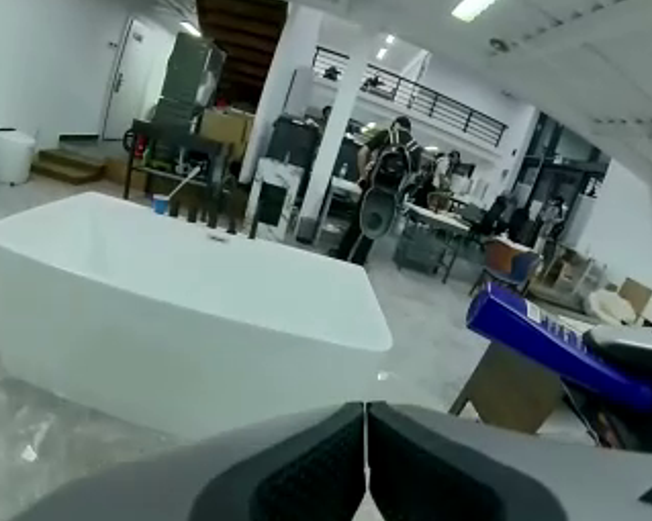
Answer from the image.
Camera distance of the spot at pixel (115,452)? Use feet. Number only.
2.8
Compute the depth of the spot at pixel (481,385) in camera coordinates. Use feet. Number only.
4.3
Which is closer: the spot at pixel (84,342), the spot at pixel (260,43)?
spot at pixel (84,342)
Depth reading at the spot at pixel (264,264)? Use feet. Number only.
4.7
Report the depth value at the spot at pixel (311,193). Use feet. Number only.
11.6
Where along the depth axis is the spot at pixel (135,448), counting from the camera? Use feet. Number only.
2.9
